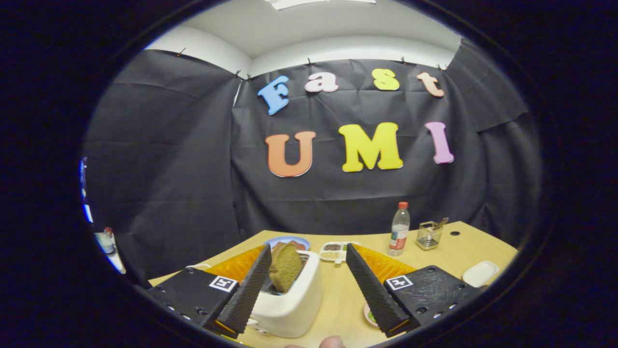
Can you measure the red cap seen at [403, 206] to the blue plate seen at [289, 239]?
20 inches

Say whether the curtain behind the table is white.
No, it's black.

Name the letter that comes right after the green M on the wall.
The M is yellow, not green; an I follows it.

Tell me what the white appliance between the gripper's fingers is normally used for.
It is a toaster, used for toasting slices of bread.

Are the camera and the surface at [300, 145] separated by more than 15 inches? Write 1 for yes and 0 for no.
1

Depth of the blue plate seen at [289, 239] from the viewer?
26 inches

